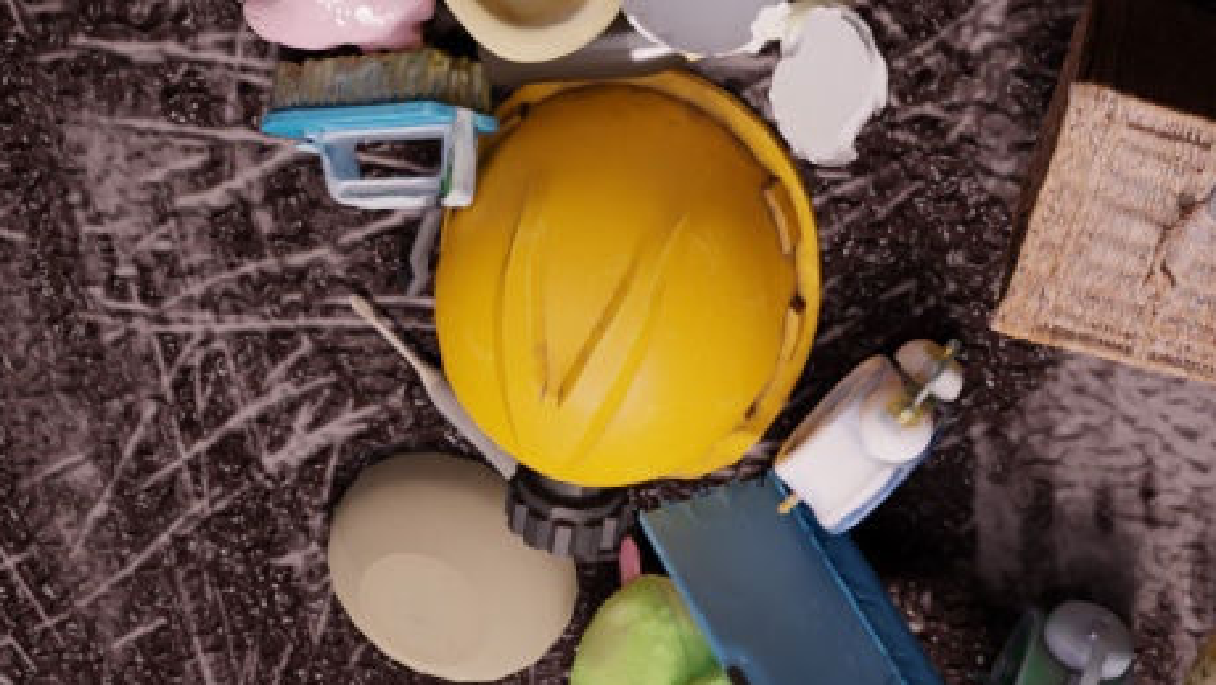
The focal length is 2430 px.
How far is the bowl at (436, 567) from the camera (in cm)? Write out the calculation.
Opposite edges: (328, 567), (576, 567)
Actual size parallel to the image plane ≈ 14.4 cm
Size in pixels = 576 - 328 = 248 px
Depth = focal length · actual size / size in pixels = 2430 · 14.4 / 248 = 141.1 cm
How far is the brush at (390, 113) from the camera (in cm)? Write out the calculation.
Opposite edges: (258, 128), (496, 128)
Actual size parallel to the image plane ≈ 12.0 cm
Size in pixels = 496 - 258 = 238 px
Depth = focal length · actual size / size in pixels = 2430 · 12.0 / 238 = 122.5 cm
